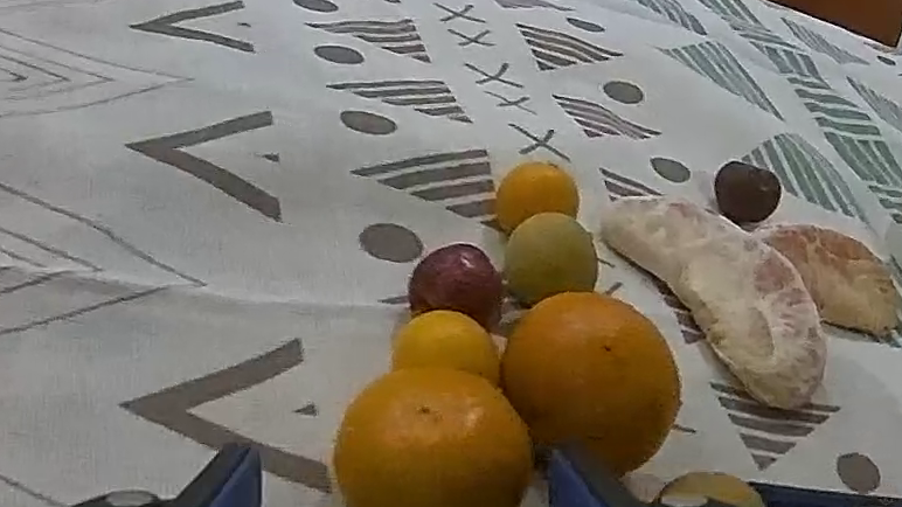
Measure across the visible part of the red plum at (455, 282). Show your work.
Actual span ≈ 2.3 cm
Edge pixels: (413, 273), (504, 293)
Span in the image = √((504 - 413)² + (293 - 273)²) = 93 px
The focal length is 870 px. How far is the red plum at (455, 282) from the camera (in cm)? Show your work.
Depth = focal length · actual span / span in the image = 870 · 2.3 / 93 = 21.5 cm
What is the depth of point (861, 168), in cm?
40.0
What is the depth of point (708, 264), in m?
0.26
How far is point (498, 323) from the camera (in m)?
0.22
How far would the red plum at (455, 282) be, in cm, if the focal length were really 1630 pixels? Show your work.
Depth = focal length · actual span / span in the image = 1630 · 2.3 / 93 = 40.3 cm
